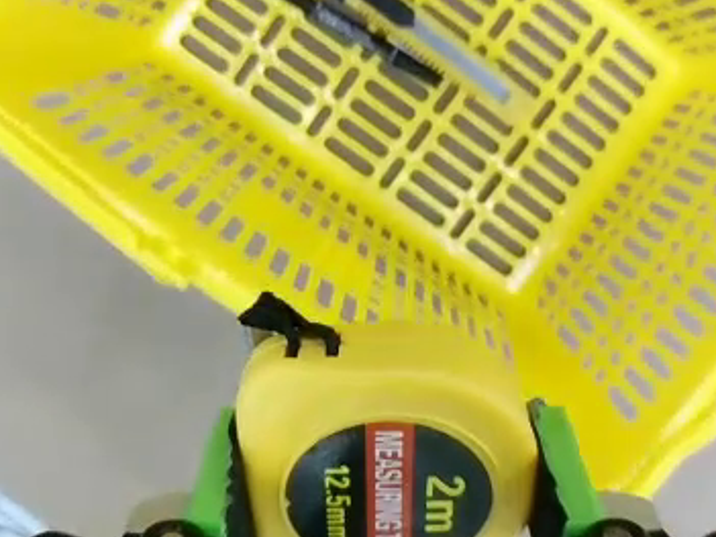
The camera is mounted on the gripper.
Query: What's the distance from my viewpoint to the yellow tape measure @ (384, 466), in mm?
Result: The yellow tape measure @ (384, 466) sits about 119 millimetres away.
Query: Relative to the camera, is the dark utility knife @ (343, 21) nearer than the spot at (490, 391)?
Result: no
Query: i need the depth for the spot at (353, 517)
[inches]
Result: 5 inches.
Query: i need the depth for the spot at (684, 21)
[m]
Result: 0.36 metres, roughly.
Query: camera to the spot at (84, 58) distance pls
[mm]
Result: Somewhere near 343 millimetres.
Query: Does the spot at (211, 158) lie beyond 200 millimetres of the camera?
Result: yes
